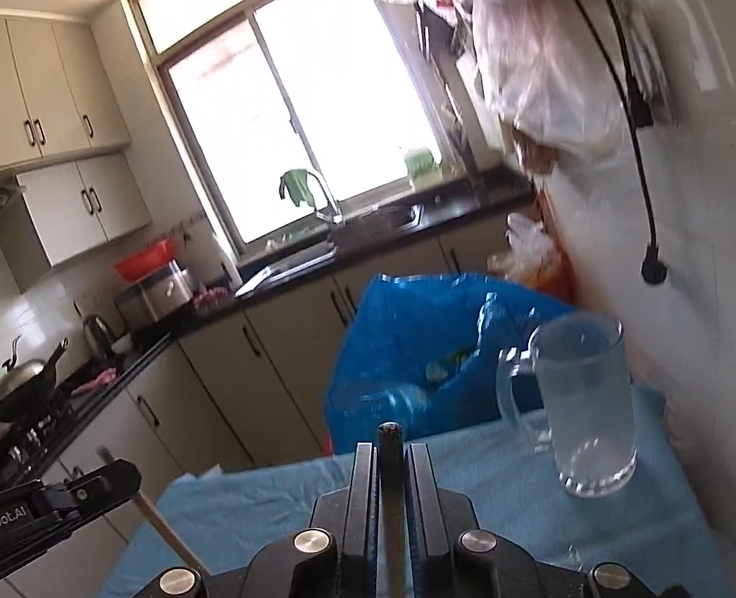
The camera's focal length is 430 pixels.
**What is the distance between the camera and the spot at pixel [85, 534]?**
Approximately 901 mm

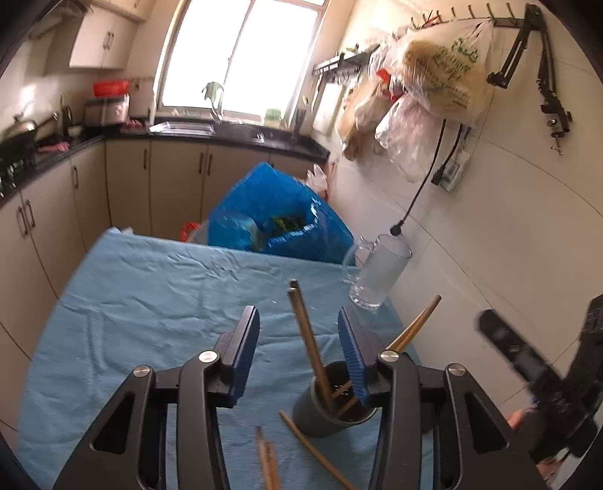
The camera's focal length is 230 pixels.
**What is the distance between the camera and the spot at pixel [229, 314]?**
Approximately 367 mm

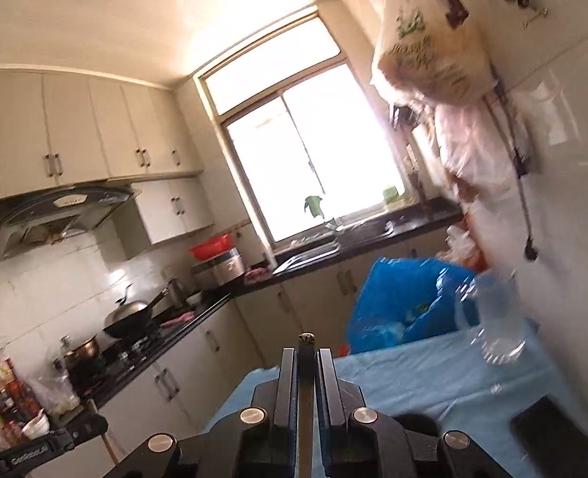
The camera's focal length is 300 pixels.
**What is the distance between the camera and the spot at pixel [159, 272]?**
Approximately 2026 mm

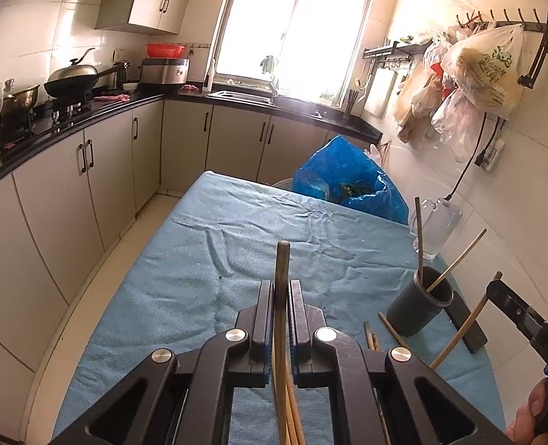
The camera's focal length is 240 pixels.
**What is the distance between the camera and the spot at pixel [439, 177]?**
Approximately 766 mm

